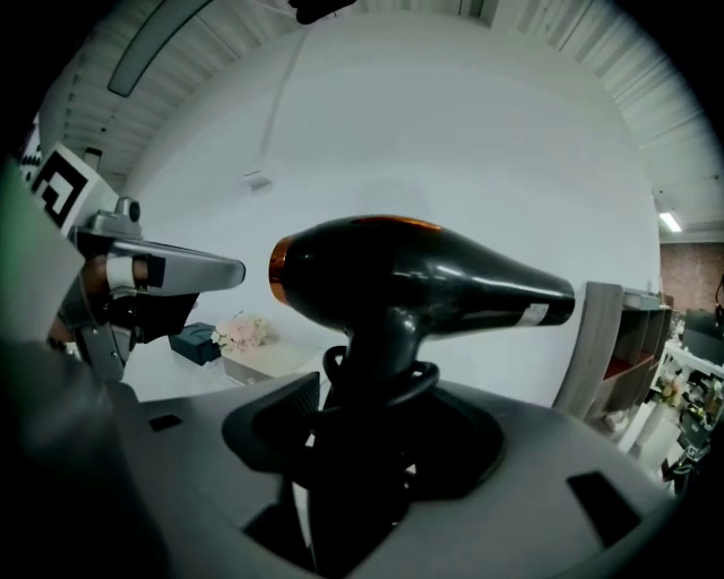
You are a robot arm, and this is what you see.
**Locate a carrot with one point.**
I can't answer that: there isn't a carrot in the photo.

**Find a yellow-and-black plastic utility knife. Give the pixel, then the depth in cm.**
This image doesn't seem to have a yellow-and-black plastic utility knife in it.

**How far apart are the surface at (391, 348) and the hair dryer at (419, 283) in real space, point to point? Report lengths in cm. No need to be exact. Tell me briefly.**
I'd say 4 cm.

